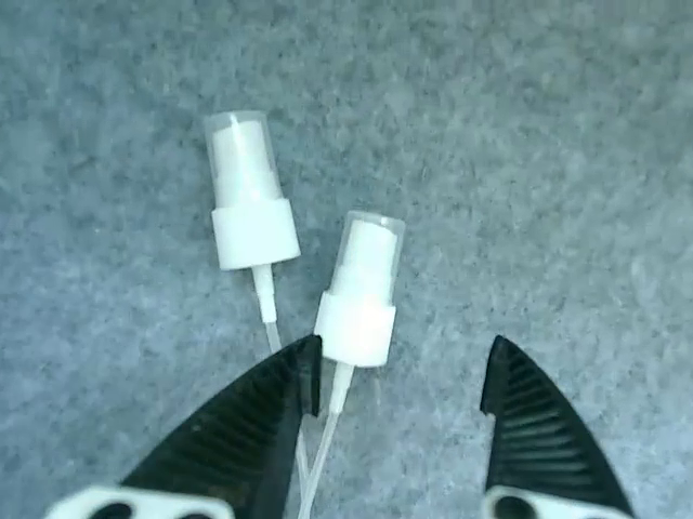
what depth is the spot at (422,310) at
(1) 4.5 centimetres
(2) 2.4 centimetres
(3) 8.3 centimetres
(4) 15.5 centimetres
4
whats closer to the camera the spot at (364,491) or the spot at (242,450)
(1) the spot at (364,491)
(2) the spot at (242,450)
2
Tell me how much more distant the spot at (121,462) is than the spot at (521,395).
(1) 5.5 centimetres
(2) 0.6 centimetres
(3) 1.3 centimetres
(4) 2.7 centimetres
1
